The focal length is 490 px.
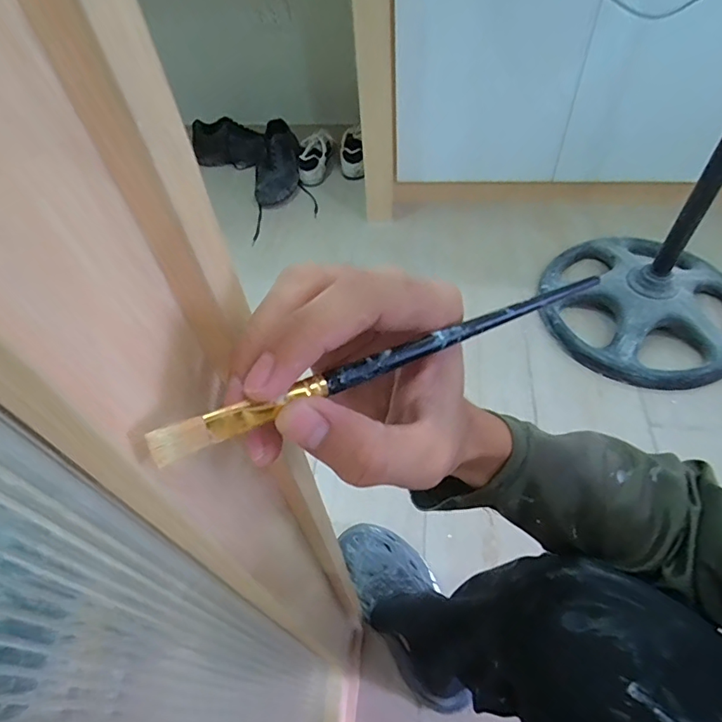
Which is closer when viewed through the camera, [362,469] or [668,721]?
[362,469]

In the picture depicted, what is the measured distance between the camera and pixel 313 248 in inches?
48.30

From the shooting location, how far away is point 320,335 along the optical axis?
0.448ft

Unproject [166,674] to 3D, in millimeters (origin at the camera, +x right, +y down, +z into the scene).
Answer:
(-317, 511, 794)

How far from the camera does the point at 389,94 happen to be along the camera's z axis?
1028 mm

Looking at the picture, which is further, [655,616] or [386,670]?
[386,670]

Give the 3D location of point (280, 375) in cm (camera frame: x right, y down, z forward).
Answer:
(-2.2, 0.4, 13.5)

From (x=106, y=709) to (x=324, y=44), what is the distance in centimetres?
152.9

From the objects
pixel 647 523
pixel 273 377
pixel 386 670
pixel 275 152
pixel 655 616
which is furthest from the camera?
pixel 275 152

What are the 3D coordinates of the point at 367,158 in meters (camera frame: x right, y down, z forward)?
(0.014, -0.473, 1.137)

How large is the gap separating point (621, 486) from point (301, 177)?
1.247 metres

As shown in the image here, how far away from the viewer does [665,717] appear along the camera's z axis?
24.5 cm

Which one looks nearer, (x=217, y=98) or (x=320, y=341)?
(x=320, y=341)

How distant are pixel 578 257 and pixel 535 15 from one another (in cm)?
50.8

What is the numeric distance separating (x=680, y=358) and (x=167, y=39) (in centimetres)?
155.0

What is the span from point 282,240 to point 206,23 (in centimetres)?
68.8

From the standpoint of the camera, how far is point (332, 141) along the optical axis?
1396 mm

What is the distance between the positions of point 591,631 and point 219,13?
1624mm

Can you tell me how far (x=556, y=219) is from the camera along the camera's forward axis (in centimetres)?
117.0

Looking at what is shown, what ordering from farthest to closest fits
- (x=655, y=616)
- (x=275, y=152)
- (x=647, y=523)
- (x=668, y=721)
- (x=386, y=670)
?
(x=275, y=152) → (x=386, y=670) → (x=647, y=523) → (x=655, y=616) → (x=668, y=721)

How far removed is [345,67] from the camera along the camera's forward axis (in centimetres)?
132.2

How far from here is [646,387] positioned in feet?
2.931

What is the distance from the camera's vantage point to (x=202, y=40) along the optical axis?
4.586ft
